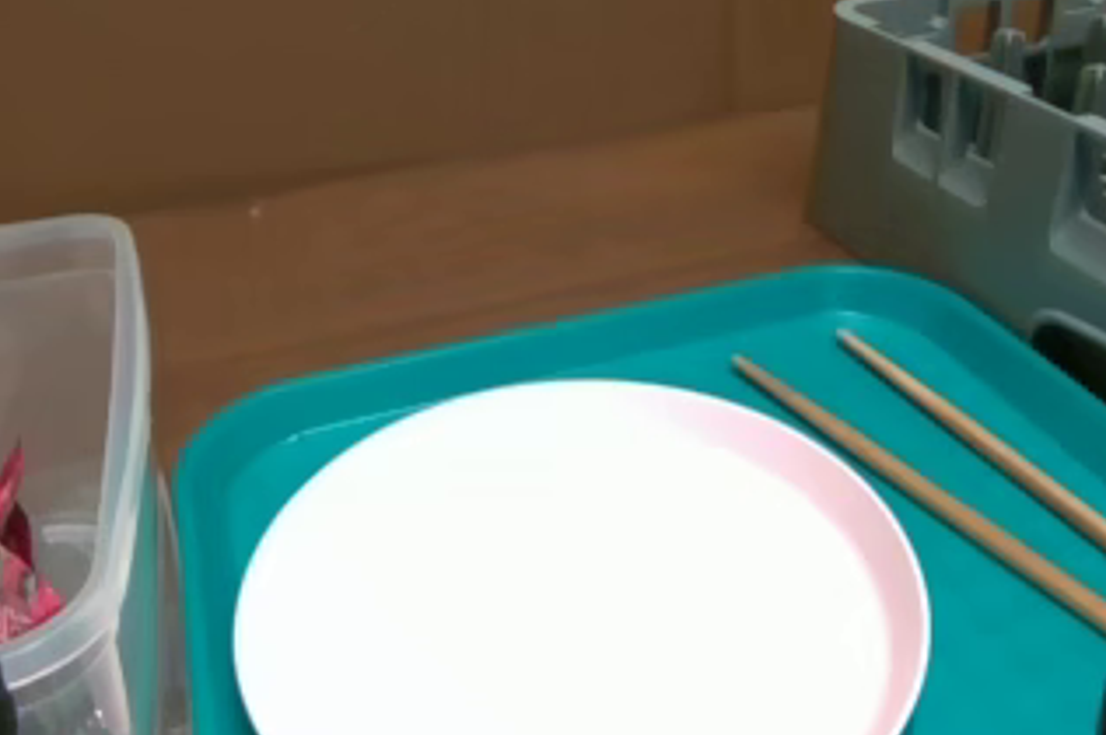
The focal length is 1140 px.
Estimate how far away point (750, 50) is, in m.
0.65
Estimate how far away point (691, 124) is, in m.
0.66
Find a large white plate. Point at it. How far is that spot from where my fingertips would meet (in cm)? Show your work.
Where the fingertips would meet: pixel (547, 701), depth ≈ 9.5 cm
Large white plate: pixel (582, 603), depth ≈ 32.4 cm
Ahead = object depth − fingertip depth = 32.4 − 9.5 = 22.9 cm
Right of the fingertips ≈ 0.8 cm
Down from the fingertips ≈ 5.3 cm
Total distance = √(ahead² + right² + down²) = √(22.9² + 0.8² + 5.3²) = 23.5 cm
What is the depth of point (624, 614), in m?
0.32
